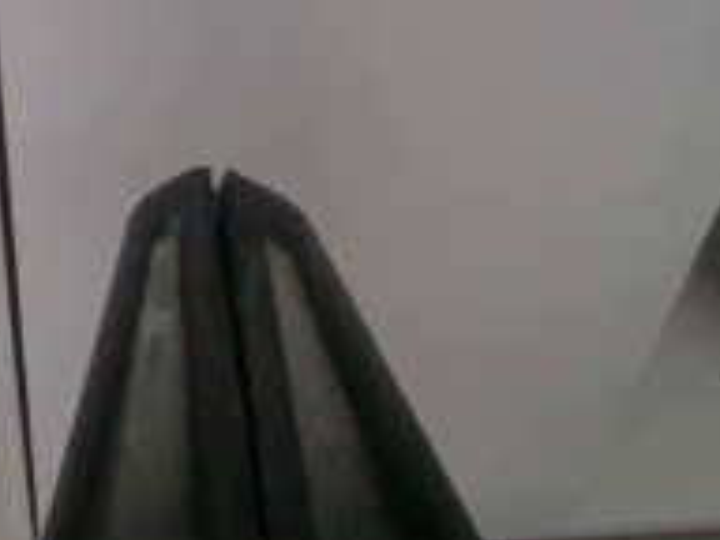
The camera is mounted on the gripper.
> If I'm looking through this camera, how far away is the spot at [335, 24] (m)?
0.260 m.
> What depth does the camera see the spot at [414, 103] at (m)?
0.281 m.
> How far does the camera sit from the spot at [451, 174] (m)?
0.300 m.
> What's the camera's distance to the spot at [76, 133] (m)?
0.263 m.
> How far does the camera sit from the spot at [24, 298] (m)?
0.295 m.
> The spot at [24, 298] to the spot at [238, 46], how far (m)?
0.087 m.
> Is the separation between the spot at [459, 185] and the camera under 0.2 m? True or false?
False.
